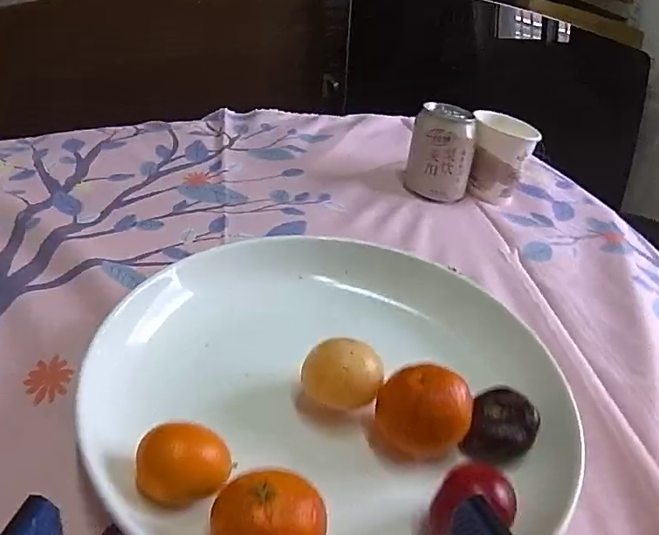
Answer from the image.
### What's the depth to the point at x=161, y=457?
Maybe 0.196m.

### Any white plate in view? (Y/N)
Y

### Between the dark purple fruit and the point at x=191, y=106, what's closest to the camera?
Looks like the dark purple fruit.

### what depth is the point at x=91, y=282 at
The camera is 0.343m from the point at x=91, y=282.

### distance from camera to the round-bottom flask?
I can't find the round-bottom flask in this picture.

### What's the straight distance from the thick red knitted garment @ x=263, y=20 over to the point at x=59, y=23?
The camera can't see the thick red knitted garment from here.

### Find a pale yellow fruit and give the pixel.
x=342, y=373

